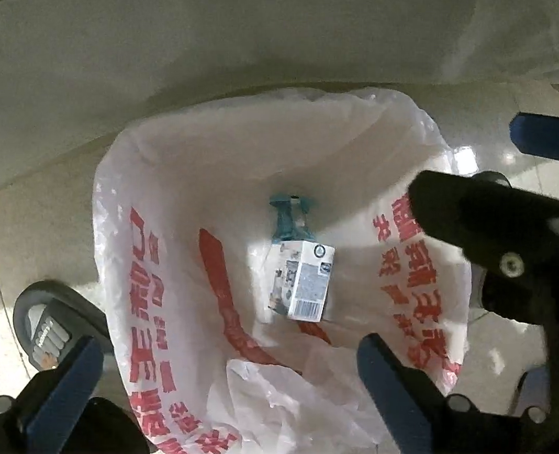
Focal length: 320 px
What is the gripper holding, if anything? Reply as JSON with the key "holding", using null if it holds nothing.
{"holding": null}

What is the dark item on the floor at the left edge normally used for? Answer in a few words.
Wearing on the foot

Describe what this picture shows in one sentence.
Dark gripper parts are seen above an open white plastic bag with red printing, which has a small white box and a crumpled blue item inside.

what depth is the surface at (148, 86) at
Report lengths in millimetres. Number only.
138

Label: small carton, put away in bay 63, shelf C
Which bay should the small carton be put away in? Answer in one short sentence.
The small carton should go in bay 63.

What's the camera depth reading for the surface at (140, 397), in millimetres? Number only.
153

Which one is more in the foreground, the spot at pixel (129, 26) or the grey shoe at pixel (50, 319)?
spot at pixel (129, 26)

